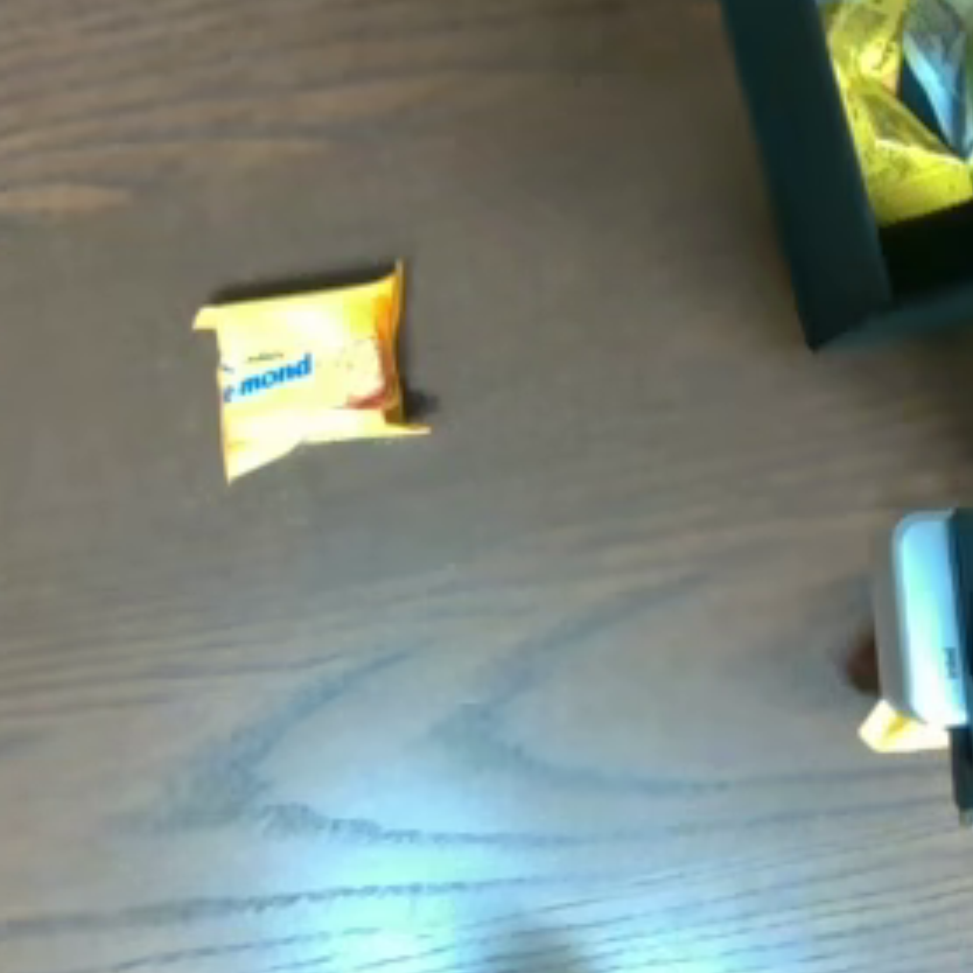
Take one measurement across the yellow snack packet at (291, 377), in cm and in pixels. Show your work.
Real span ≈ 6.0 cm
Opposite edges: (221, 392), (393, 357)
Apparent span = √((393 - 221)² + (392 - 357)²) = 176 px
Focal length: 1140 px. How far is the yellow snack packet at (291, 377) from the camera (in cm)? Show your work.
Depth = focal length · real span / apparent span = 1140 · 6.0 / 176 = 38.9 cm
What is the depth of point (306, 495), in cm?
40.4
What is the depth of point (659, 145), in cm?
40.2
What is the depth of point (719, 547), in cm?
39.2
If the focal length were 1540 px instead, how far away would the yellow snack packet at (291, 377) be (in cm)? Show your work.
Depth = focal length · real span / apparent span = 1540 · 6.0 / 176 = 52.5 cm
